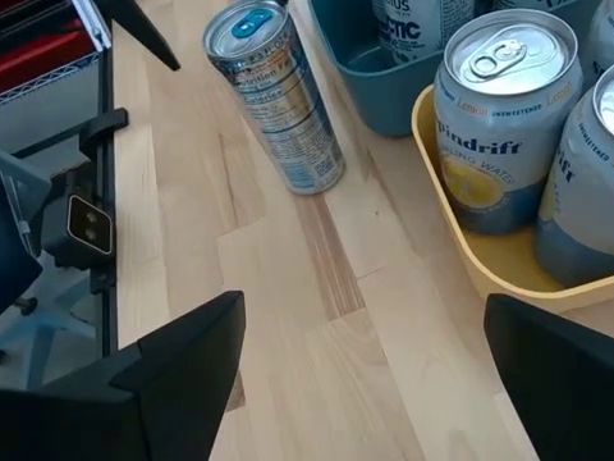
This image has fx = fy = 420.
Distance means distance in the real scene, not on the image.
range point [479, 28] to point [265, 224]: 20.1 cm
3D dist point [79, 347] to point [516, 228]: 140.4 cm
point [211, 290] depth: 31.7 cm
point [211, 290] → point [78, 441] length: 27.5 cm
